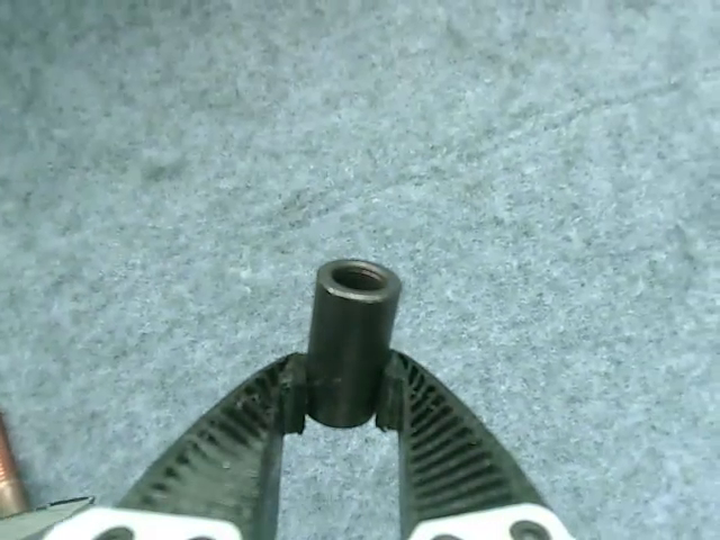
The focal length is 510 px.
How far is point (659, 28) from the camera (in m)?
0.201
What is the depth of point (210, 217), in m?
0.191
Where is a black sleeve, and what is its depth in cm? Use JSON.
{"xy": [352, 333], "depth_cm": 10.8}
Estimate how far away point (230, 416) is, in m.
0.100
